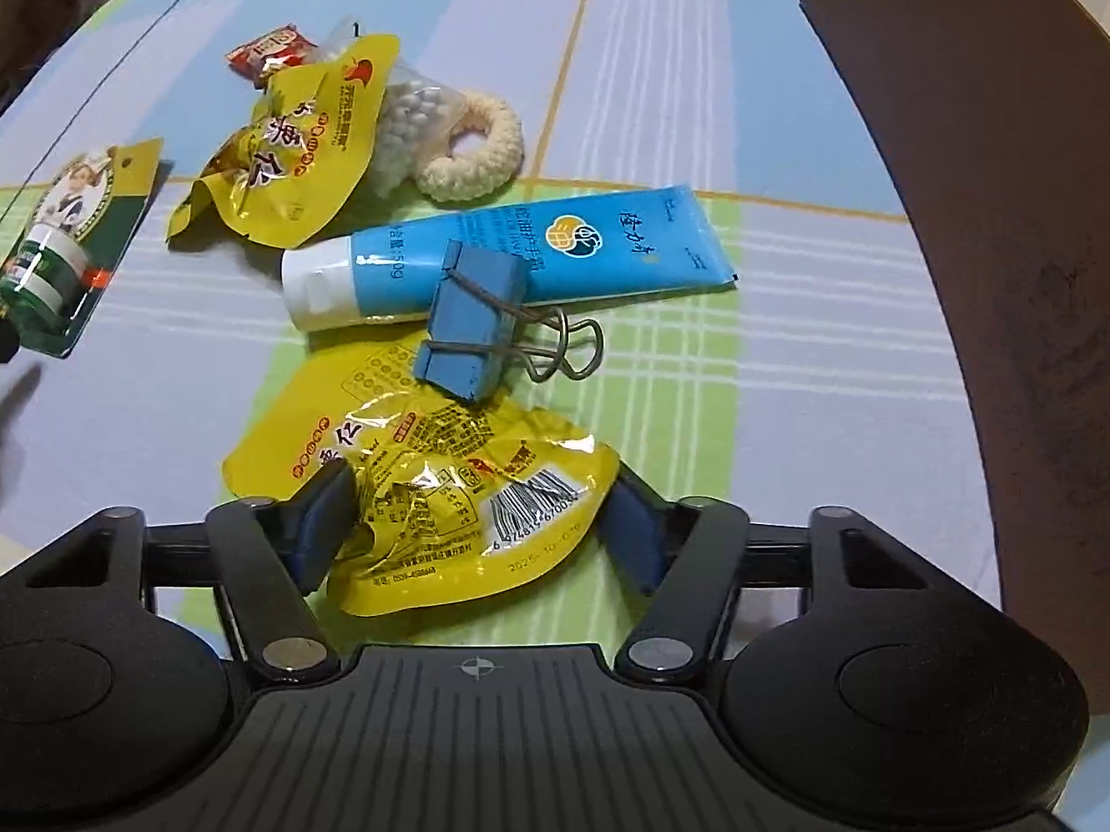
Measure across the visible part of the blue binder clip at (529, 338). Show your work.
Physical span: about 5.2 cm
Opposite edges: (430, 311), (602, 359)
Span in pixels = sqrt((602 - 430)^2 + (359 - 311)^2) = 179 px
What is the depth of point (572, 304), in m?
0.191
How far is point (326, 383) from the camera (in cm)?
18.0
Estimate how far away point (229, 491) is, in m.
0.160
